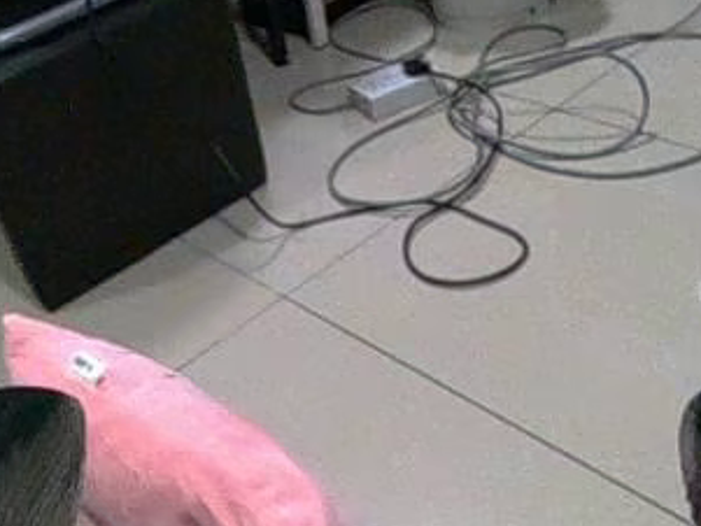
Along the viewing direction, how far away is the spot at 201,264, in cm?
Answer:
119.1 centimeters
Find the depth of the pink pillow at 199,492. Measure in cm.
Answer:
47.1 centimeters
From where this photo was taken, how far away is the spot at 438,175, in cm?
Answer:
126.8 centimeters
